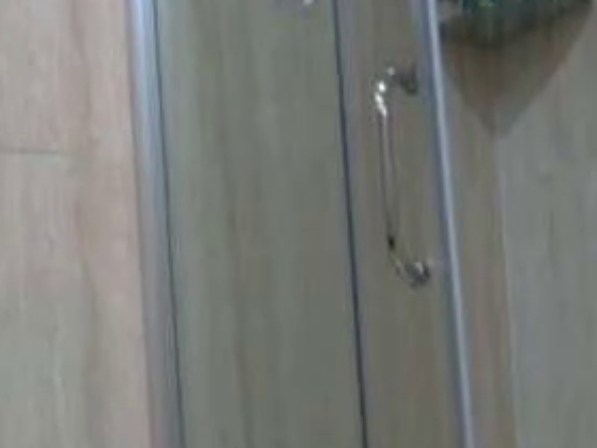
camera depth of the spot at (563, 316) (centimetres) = 140.8
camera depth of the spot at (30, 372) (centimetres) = 85.9
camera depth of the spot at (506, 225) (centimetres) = 151.0
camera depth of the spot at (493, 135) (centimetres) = 154.0
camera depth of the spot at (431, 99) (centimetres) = 67.7
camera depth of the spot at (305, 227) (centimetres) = 77.3
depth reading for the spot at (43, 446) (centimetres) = 85.6
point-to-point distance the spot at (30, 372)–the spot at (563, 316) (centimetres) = 101.6
